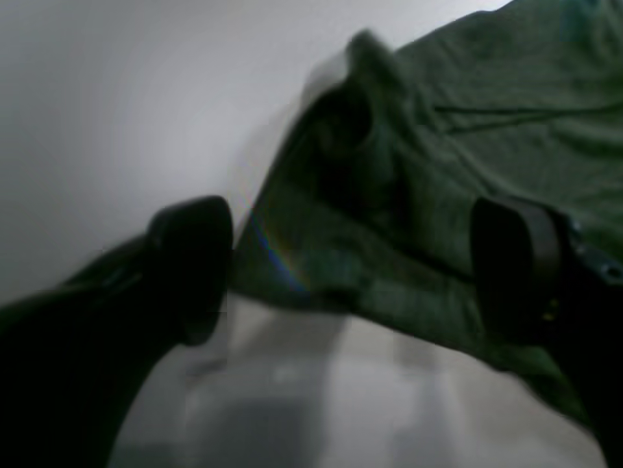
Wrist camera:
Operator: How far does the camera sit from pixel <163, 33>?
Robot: 157 mm
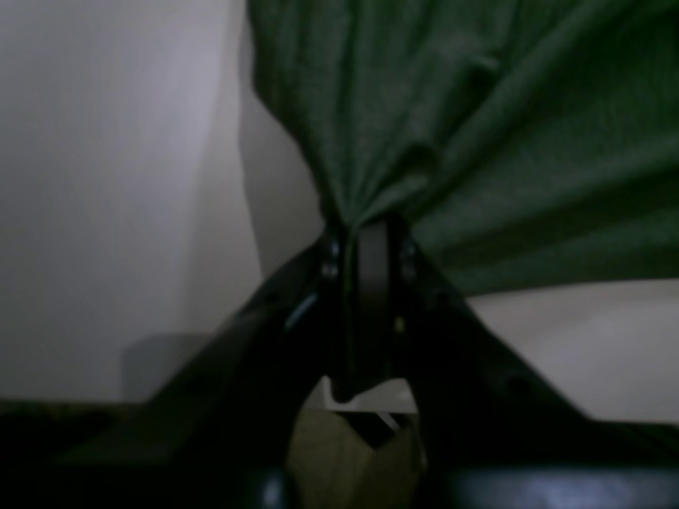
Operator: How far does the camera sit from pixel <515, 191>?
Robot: 139 mm
